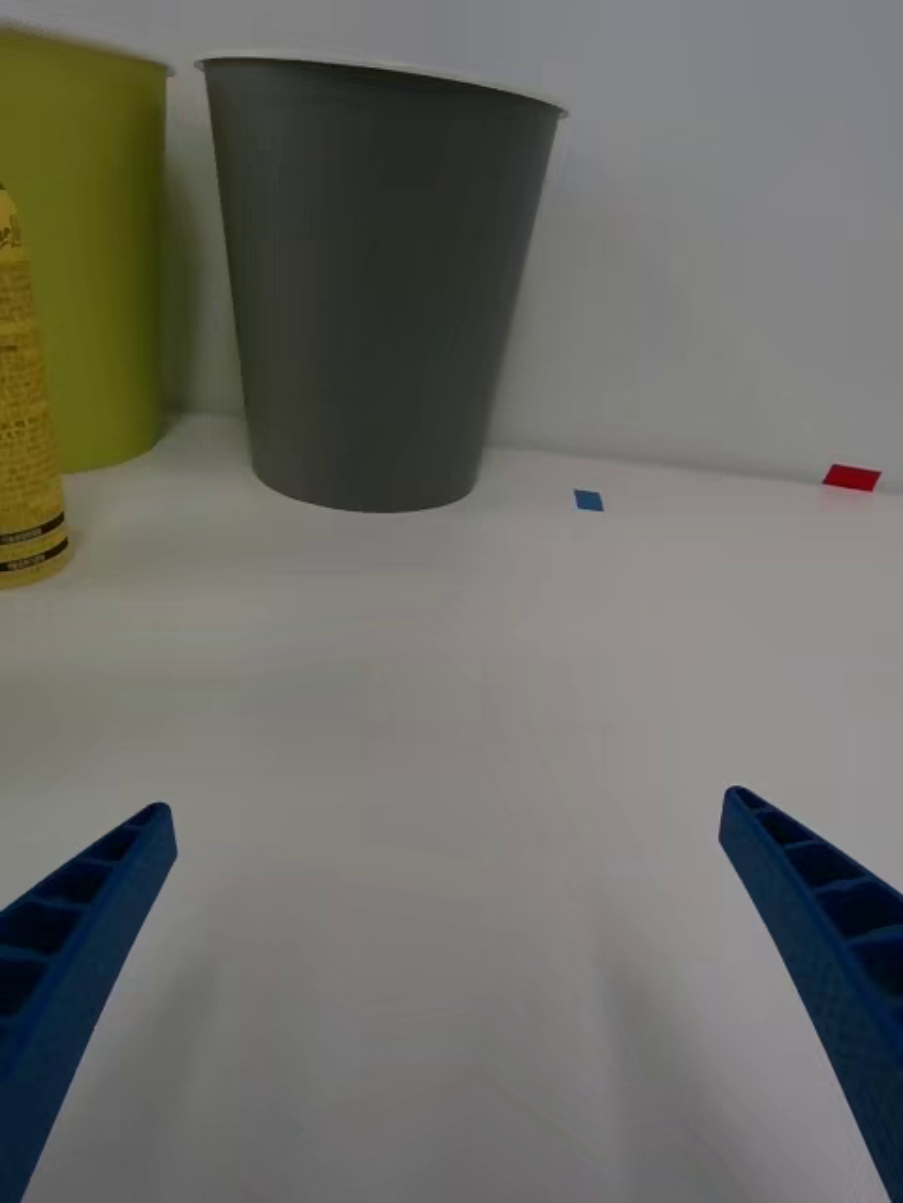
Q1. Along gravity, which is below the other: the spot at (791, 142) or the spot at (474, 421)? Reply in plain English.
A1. The one that's lower is the spot at (474, 421).

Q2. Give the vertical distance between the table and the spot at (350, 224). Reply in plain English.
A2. Measured up from the table, the spot at (350, 224) is at 162 millimetres.

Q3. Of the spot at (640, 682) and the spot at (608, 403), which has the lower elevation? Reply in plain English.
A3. Of the spot at (640, 682) and the spot at (608, 403), the spot at (640, 682) is lower.

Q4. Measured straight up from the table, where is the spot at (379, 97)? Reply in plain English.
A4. Relative to the table, the height of the spot at (379, 97) is 217 millimetres.

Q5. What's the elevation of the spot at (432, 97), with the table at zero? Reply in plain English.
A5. Measured up from the table, the spot at (432, 97) is at 220 millimetres.

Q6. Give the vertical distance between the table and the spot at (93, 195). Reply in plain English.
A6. The spot at (93, 195) is 159 millimetres above the table.

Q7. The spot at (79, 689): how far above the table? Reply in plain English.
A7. The spot at (79, 689) is 0 millimetres above the table.

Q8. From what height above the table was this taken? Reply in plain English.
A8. The lens's height over the table is 183 millimetres.

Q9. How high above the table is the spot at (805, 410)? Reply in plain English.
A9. The spot at (805, 410) is 59 millimetres above the table.

